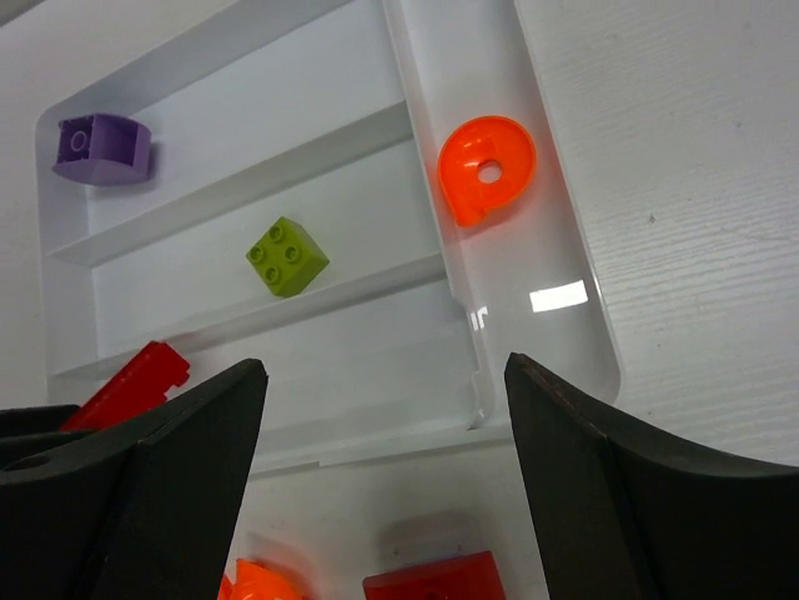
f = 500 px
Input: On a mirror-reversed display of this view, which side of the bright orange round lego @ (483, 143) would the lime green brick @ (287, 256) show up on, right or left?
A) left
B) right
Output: B)
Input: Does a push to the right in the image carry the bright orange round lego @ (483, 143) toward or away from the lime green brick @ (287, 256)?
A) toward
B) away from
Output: B)
